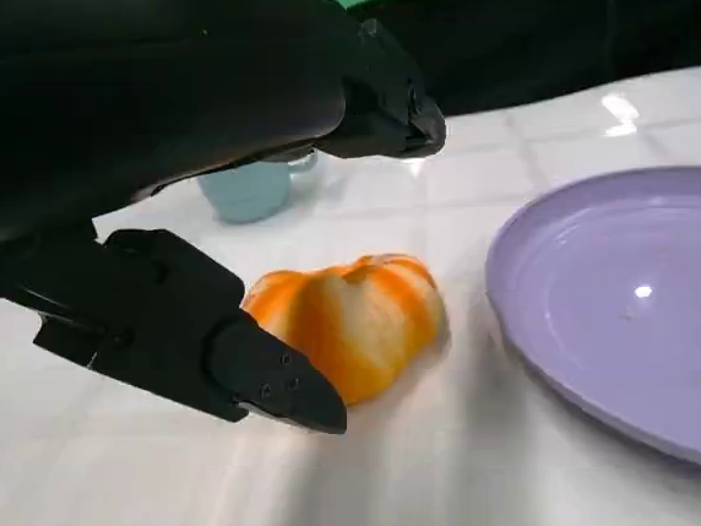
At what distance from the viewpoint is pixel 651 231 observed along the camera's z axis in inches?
10.51

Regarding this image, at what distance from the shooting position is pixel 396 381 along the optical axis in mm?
228

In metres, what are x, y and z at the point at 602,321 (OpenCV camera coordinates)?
(0.119, 0.028, 0.226)

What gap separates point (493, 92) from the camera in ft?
2.148

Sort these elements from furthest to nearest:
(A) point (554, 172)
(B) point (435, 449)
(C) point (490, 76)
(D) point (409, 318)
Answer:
(C) point (490, 76) → (A) point (554, 172) → (D) point (409, 318) → (B) point (435, 449)

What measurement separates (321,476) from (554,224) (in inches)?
7.47

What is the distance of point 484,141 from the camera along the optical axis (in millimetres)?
425

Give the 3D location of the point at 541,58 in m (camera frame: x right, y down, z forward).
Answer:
(0.252, -0.272, 0.627)

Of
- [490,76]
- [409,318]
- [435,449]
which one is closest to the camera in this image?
[435,449]

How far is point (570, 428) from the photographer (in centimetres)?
19.0

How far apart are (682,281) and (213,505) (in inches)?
9.45

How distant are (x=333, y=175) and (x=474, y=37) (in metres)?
0.339

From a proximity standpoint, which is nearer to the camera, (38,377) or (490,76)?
(38,377)

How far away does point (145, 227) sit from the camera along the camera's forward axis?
424 mm

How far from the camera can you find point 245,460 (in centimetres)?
21.0

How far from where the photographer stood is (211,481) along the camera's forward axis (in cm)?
20.5

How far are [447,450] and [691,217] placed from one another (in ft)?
0.647

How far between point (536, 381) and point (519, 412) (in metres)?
0.018

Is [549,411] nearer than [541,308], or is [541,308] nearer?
[549,411]

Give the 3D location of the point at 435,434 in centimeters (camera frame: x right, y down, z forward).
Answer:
(3.5, 7.2, 20.1)

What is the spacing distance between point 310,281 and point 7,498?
169 mm

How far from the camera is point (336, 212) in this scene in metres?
0.376

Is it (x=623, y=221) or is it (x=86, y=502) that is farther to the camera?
(x=623, y=221)
